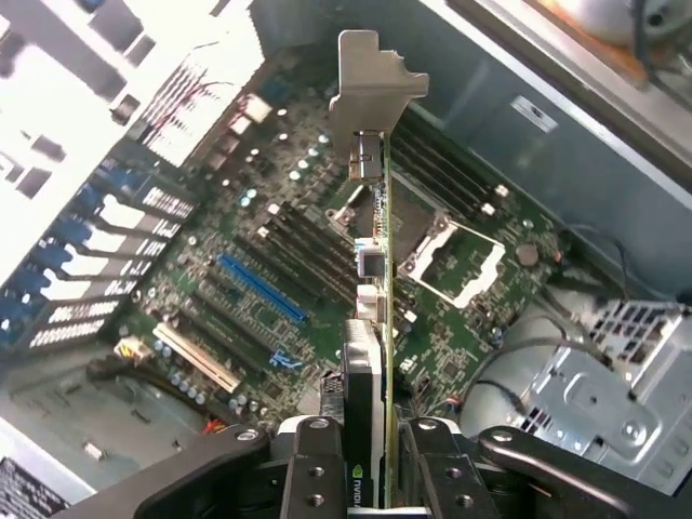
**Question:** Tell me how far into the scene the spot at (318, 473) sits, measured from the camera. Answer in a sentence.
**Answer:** In this image, the depth of the spot at (318, 473) is roughly 8.5 cm.

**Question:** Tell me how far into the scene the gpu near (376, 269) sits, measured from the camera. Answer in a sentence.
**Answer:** In this image, the depth of the gpu near (376, 269) is roughly 14.8 cm.

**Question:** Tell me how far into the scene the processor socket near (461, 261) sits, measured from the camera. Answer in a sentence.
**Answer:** In this image, the depth of the processor socket near (461, 261) is roughly 38.1 cm.

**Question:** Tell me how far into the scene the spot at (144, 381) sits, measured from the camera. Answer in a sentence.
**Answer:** In this image, the depth of the spot at (144, 381) is roughly 35.9 cm.

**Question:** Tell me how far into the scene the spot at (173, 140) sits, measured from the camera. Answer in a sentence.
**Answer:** In this image, the depth of the spot at (173, 140) is roughly 30.8 cm.

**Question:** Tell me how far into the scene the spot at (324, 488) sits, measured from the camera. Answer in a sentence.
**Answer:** In this image, the depth of the spot at (324, 488) is roughly 7.8 cm.

